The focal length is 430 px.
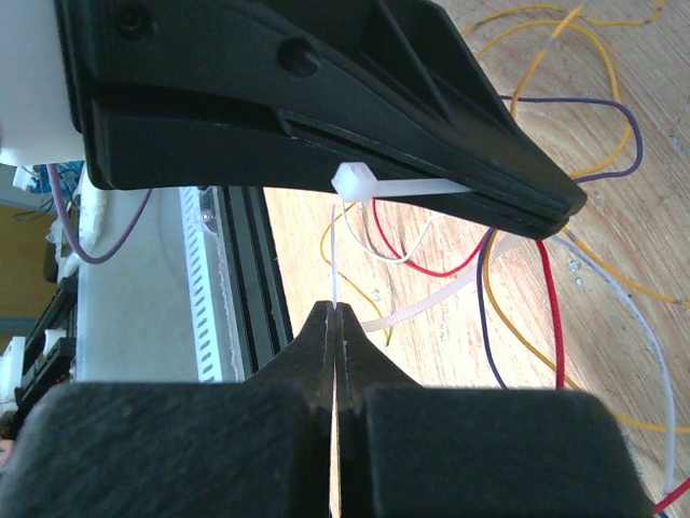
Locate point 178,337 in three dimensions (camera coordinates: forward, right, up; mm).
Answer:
(422, -169, -75)

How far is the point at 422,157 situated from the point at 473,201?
0.019m

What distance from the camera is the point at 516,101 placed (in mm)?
210

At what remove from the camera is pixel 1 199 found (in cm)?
113.7

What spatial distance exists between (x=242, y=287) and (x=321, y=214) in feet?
0.357

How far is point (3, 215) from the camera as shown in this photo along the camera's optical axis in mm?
2977

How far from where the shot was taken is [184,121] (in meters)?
0.098

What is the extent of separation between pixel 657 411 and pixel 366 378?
13.4 cm

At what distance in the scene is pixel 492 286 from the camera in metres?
0.205

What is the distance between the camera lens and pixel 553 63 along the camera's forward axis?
20.1 cm

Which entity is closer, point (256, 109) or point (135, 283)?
point (256, 109)

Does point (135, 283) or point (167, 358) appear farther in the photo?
point (135, 283)

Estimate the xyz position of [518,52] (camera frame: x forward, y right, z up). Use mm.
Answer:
(216, 87, 108)

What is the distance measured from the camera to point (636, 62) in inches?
6.93

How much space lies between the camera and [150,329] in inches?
18.69

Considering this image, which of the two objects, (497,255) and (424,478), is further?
(497,255)

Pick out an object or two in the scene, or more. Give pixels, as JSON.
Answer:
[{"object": "wires", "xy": [556, 312]}]

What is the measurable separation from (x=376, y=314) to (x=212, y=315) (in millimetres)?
188
